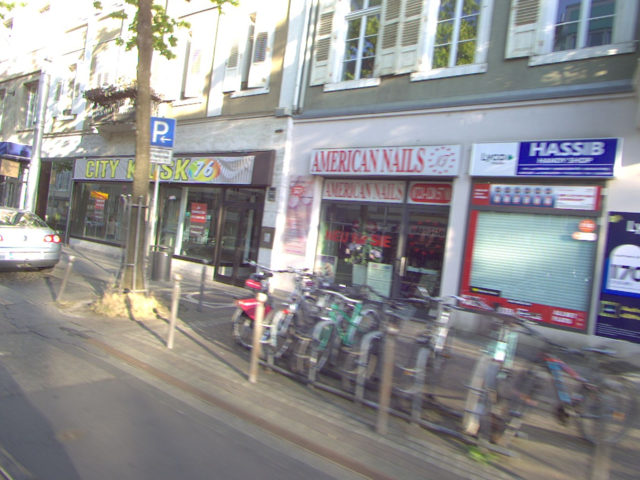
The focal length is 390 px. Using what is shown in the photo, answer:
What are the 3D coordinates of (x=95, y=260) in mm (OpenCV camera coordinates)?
(-7263, 631, 12984)

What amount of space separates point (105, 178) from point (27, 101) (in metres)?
9.92

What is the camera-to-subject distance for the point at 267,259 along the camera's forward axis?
10218mm

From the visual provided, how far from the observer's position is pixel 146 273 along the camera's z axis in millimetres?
7111

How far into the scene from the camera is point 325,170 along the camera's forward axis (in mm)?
9442

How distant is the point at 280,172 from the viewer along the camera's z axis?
401 inches

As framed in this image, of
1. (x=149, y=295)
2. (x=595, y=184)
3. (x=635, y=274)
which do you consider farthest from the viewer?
(x=149, y=295)

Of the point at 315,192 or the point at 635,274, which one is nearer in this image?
the point at 635,274

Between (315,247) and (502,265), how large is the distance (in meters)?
4.47

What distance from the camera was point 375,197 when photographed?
30.0ft

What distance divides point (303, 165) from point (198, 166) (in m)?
3.60

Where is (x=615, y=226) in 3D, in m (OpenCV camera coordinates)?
(4.82, -0.21, 6.32)

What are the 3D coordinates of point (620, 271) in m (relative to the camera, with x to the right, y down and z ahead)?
(4.85, 0.48, 6.22)

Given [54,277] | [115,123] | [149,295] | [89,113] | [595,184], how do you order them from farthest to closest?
[89,113], [115,123], [54,277], [149,295], [595,184]

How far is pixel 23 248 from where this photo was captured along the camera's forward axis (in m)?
8.62

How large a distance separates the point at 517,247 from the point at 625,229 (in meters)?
1.64

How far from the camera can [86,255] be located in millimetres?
13933

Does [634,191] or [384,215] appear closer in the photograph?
[634,191]

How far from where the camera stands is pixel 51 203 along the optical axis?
17.9 metres

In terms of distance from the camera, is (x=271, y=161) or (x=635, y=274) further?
(x=271, y=161)

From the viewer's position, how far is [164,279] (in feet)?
26.9

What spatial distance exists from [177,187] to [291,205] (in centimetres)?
506

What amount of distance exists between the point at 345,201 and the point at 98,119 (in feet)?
34.0
